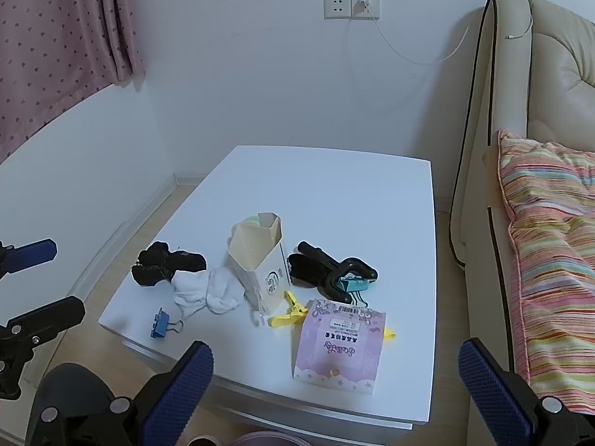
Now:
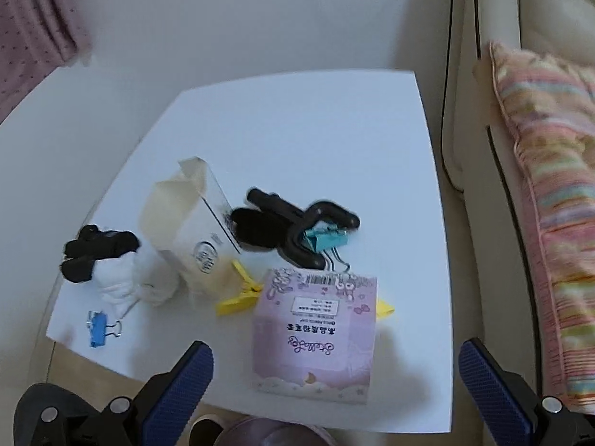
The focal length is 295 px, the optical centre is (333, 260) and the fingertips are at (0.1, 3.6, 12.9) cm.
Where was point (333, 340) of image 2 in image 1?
[354, 346]
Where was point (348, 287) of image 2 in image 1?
[366, 316]
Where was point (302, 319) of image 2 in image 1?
[336, 331]
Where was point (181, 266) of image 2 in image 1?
[257, 286]
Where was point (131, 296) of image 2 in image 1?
[200, 303]
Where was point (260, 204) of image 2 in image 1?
[307, 254]
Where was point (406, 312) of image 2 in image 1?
[404, 337]
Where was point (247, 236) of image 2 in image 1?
[298, 274]
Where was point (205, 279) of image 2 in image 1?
[267, 299]
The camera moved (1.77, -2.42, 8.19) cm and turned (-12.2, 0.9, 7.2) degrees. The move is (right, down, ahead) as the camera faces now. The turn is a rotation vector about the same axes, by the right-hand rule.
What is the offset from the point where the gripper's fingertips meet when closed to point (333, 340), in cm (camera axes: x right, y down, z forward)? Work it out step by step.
In image 1: (354, 346)
Lens distortion: small
Corrected for the turn = (354, 346) rotated by (12.2, -0.9, -7.2) degrees = (355, 278)
Parallax in y = 278 - 340 = -62 px
Pixels from centre = 278 - 260 = 18 px
Depth = (focal length · move down - pixels from centre · move ahead) / parallax = (295 · (-2.42) - 18 · 8.19) / (-62) = (-713.9 - 147.42) / (-62) = -861.32 / (-62) = 13.9 cm
Right of the camera = (x - centre x) · depth / focal length = (333 - 333) · 13.9 / 295 = 0.0 cm
Down from the camera = (y - centre y) · depth / focal length = (340 - 260) · 13.9 / 295 = 3.8 cm
Offset = (right, down, depth) - fingertips = (0.0, 3.8, 13.9) - (0.1, 3.6, 12.9) = (-0.1, 0.2, 1.0) cm
Between the fingers? maybe
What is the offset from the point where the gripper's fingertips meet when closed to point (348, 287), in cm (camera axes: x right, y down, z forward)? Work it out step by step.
In image 1: (366, 316)
Lens distortion: small
Corrected for the turn = (366, 316) rotated by (12.2, -0.9, -7.2) degrees = (364, 248)
Parallax in y = 248 - 287 = -39 px
Pixels from centre = 248 - 260 = -12 px
Depth = (focal length · move down - pixels from centre · move ahead) / parallax = (295 · (-2.42) - (-12) · 8.19) / (-39) = (-713.9 - (-98.28)) / (-39) = -615.62 / (-39) = 15.8 cm
Right of the camera = (x - centre x) · depth / focal length = (348 - 333) · 15.8 / 295 = 0.8 cm
Down from the camera = (y - centre y) · depth / focal length = (287 - 260) · 15.8 / 295 = 1.4 cm
Offset = (right, down, depth) - fingertips = (0.8, 1.4, 15.8) - (0.1, 3.6, 12.9) = (0.7, -2.2, 2.9) cm
Between the fingers? no
